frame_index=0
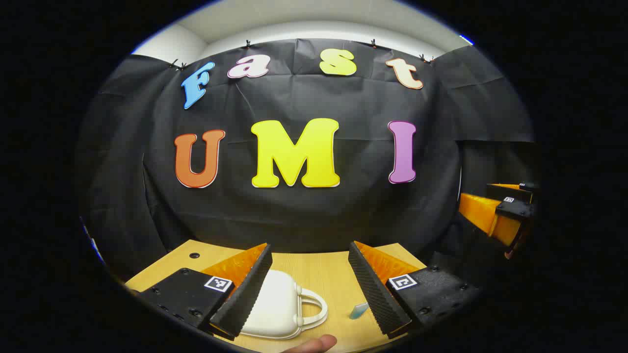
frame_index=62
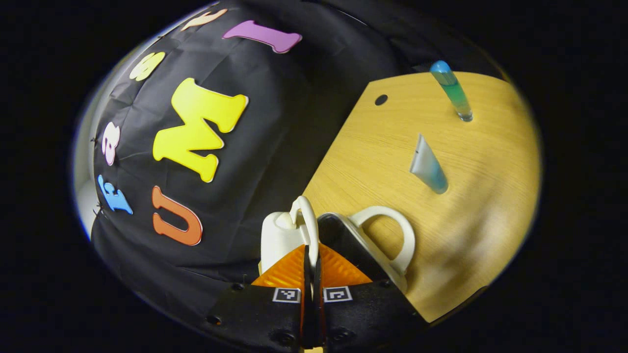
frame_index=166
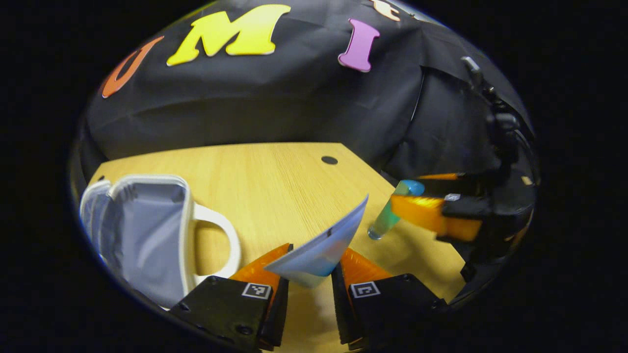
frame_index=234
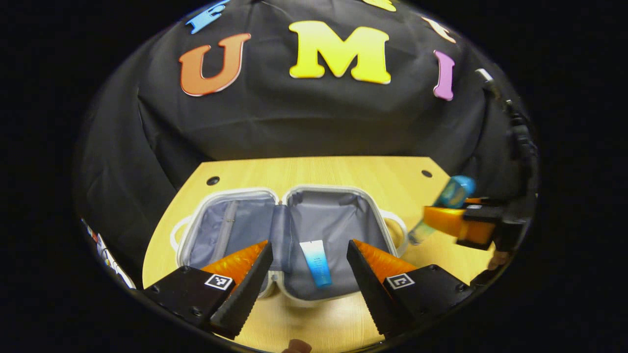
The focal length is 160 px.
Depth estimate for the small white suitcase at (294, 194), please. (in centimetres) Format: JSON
{"answer_cm": 35.9}
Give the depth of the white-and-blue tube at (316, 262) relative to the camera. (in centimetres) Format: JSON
{"answer_cm": 25.2}
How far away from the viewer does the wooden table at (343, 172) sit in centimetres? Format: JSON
{"answer_cm": 51.5}
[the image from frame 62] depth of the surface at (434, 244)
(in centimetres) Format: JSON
{"answer_cm": 16.4}
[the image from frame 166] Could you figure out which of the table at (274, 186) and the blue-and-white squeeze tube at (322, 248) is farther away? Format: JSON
{"answer": "table"}
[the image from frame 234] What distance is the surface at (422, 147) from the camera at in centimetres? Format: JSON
{"answer_cm": 56.5}
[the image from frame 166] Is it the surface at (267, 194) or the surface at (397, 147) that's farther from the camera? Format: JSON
{"answer": "surface at (397, 147)"}
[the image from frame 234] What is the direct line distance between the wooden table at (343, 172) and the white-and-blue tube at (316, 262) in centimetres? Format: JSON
{"answer_cm": 34.7}
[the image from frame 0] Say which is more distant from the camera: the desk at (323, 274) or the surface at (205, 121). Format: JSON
{"answer": "surface at (205, 121)"}
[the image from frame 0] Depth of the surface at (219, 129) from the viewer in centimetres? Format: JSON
{"answer_cm": 54.7}
